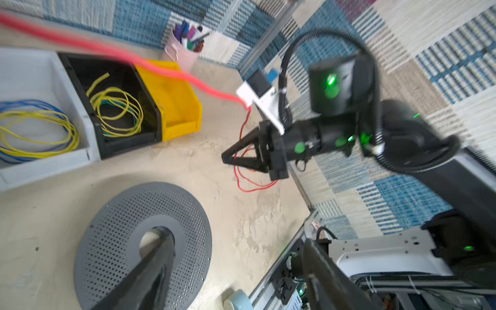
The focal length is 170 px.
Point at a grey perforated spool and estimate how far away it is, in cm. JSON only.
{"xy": [148, 206], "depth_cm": 29.7}
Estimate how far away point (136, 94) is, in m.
0.394
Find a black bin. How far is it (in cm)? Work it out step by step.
Pixel: (85, 67)
Endpoints: (84, 107), (143, 83)
Size in the image = sqrt((143 - 84)^2 + (107 - 83)^2) = 64 px
Physical size ≈ 12.3 cm
Distance from the camera = focal length * physical size / size in the image = 170 * 12.3 / 64 = 32.7 cm
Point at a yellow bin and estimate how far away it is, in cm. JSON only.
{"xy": [171, 92], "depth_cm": 51.2}
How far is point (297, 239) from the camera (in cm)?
60.0
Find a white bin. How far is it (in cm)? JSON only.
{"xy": [33, 75], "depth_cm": 29.4}
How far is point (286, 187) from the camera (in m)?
0.695
